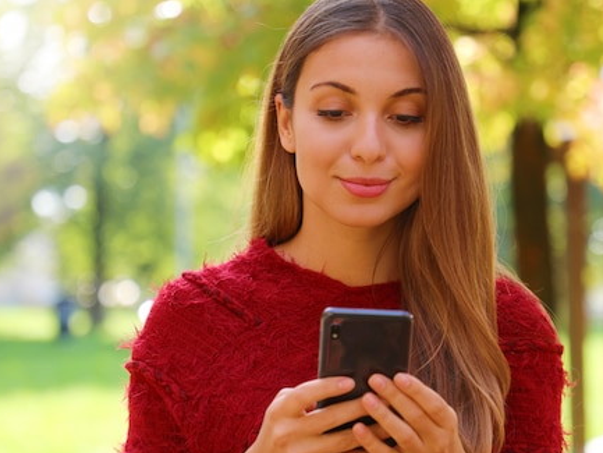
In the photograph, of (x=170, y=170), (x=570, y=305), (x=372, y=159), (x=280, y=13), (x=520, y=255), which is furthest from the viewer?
(x=170, y=170)

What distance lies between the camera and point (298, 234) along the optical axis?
7.65 feet

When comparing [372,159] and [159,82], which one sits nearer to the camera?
[372,159]

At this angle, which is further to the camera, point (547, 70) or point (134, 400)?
point (547, 70)

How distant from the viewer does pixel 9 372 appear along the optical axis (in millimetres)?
23824

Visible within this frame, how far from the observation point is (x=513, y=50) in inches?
278

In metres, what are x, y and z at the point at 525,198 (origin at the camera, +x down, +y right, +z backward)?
(-0.17, 1.36, -7.54)

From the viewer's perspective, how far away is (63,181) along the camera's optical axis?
38790 mm

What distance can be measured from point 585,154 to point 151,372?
271 inches

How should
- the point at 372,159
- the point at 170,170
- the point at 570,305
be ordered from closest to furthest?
1. the point at 372,159
2. the point at 570,305
3. the point at 170,170

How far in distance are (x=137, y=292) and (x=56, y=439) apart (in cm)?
3871

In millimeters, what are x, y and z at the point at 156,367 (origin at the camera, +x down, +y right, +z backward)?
(245, -252, -2187)

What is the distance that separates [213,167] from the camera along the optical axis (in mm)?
7928

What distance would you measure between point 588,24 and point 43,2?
2.98 meters

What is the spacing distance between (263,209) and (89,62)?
4.89 metres

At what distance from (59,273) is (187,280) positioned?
47248 mm

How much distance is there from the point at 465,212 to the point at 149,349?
604 millimetres

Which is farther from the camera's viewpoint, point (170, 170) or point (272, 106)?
point (170, 170)

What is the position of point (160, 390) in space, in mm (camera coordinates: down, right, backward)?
(285, -244, -2178)

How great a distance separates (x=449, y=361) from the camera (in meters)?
2.12

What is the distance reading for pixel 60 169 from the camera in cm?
3886

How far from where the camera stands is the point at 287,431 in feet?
5.83

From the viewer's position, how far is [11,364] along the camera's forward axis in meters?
26.0
